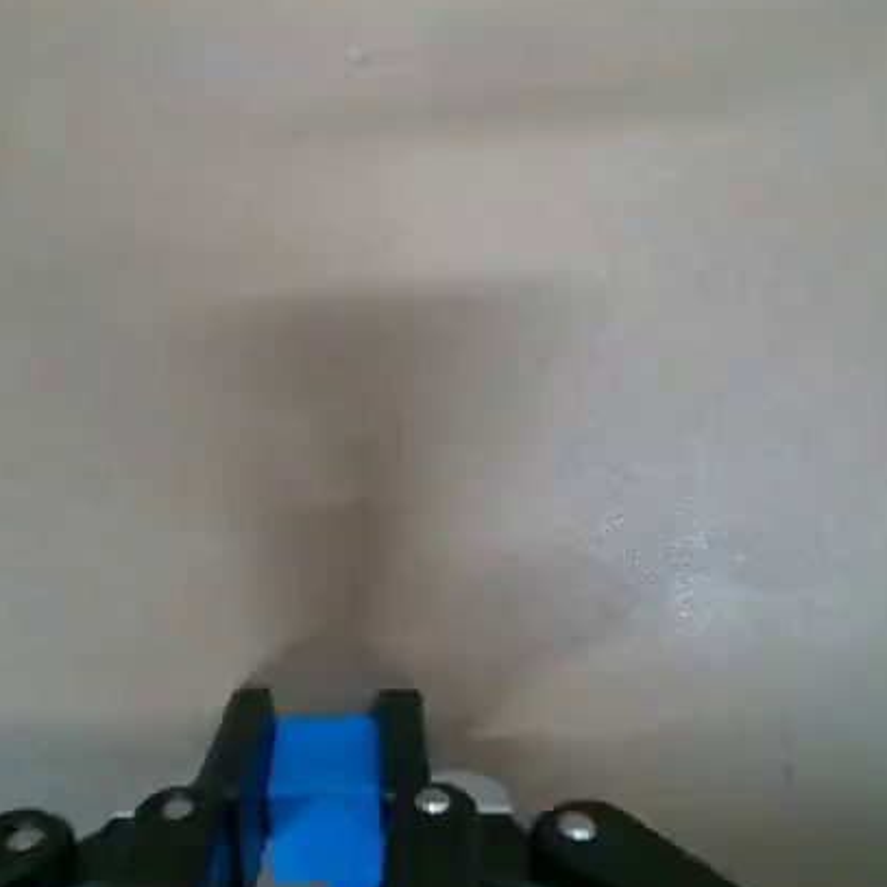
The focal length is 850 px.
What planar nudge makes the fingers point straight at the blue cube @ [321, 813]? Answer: Left 0.1 centimeters, then down 0.2 centimeters
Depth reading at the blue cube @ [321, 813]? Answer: 13.1 centimeters
